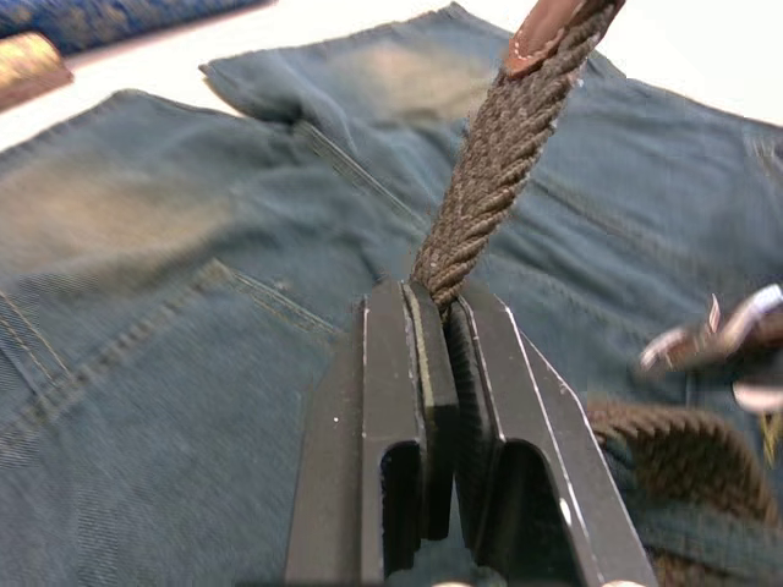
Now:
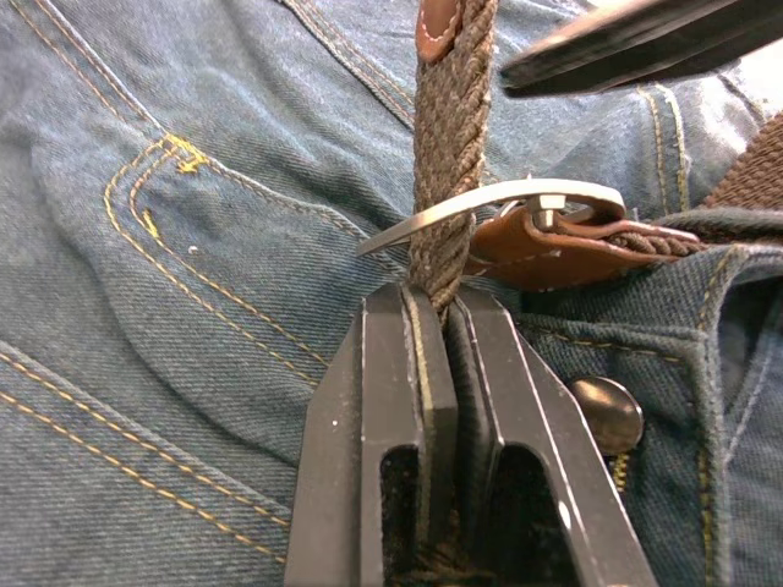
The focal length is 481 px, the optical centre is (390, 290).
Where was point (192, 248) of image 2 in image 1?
hidden
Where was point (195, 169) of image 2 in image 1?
hidden
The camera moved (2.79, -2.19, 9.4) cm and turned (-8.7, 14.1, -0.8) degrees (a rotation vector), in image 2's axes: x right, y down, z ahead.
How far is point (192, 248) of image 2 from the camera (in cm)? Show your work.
Match in image 1: hidden, so can't triangulate
Estimated depth ≈ 11.6 cm
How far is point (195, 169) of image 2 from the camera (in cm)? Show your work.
Match in image 1: hidden, so can't triangulate
Estimated depth ≈ 13.5 cm
